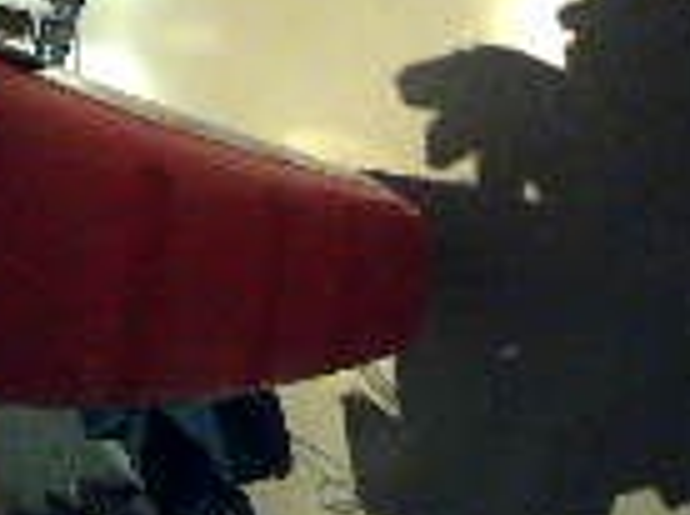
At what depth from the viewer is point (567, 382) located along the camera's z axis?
0.330ft

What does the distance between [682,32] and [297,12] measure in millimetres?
141

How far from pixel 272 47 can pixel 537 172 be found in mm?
127

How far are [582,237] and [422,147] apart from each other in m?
0.053

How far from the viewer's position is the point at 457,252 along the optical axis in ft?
0.370

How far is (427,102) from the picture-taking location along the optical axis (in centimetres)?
10.6

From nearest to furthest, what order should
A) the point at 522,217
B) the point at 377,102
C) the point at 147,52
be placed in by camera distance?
the point at 522,217
the point at 377,102
the point at 147,52

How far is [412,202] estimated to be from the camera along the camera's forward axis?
0.390ft

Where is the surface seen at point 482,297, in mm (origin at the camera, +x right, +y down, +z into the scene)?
(39, 13, 111)

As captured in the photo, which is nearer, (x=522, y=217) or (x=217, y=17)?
(x=522, y=217)

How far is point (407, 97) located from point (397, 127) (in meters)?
0.010

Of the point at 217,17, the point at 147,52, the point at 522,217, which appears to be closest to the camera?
the point at 522,217

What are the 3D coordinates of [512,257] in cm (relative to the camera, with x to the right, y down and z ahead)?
(4.5, 0.2, 10.2)

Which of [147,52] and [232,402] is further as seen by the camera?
[147,52]

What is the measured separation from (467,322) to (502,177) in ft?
0.150

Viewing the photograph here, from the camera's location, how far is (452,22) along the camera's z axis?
92 millimetres

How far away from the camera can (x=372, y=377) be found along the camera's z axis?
152 millimetres

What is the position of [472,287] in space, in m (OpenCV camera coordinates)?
(0.037, 0.010, 0.113)

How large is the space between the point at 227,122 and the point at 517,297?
0.160m

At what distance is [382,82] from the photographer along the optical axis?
0.376 ft

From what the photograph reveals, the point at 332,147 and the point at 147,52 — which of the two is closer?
the point at 332,147

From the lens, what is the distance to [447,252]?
4.53 inches

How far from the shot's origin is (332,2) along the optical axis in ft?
0.396
